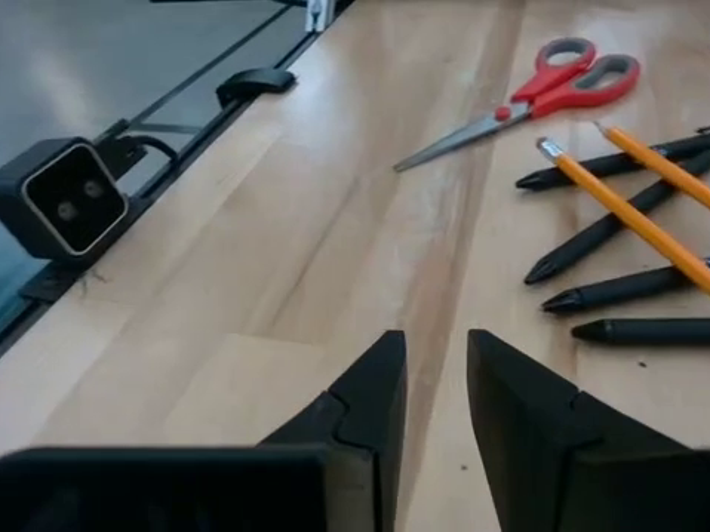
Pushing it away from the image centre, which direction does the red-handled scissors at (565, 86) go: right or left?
Right
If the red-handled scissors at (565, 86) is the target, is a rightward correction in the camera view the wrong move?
No
